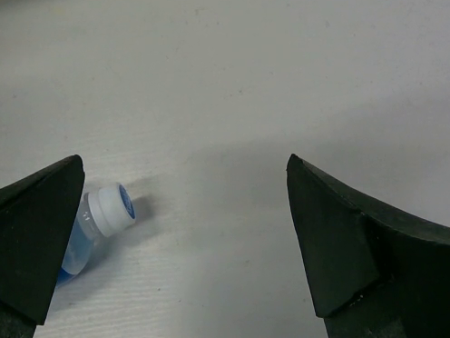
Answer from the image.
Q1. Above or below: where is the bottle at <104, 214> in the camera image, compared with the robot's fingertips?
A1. The bottle at <104, 214> appears below the robot's fingertips in the camera image.

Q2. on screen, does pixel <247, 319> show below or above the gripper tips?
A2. In the image, pixel <247, 319> is below the gripper tips.

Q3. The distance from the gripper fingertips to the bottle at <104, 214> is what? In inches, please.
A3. Distance is 3.7 inches.

